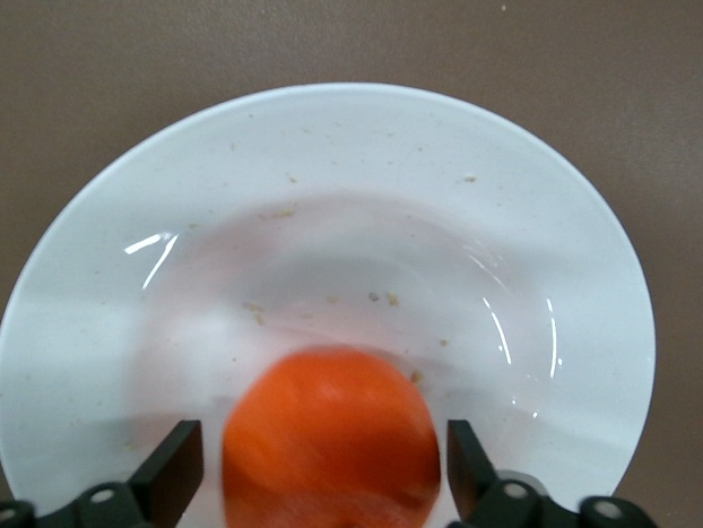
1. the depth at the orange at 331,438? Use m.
That's 0.130 m.
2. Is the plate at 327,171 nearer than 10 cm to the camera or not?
No.
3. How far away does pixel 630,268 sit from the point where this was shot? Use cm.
That's 15.5 cm.
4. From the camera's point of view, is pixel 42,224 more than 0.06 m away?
Yes.
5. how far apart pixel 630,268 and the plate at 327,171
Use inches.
The distance is about 4.4 in.
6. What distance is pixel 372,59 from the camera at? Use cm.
About 15.5 cm from the camera.
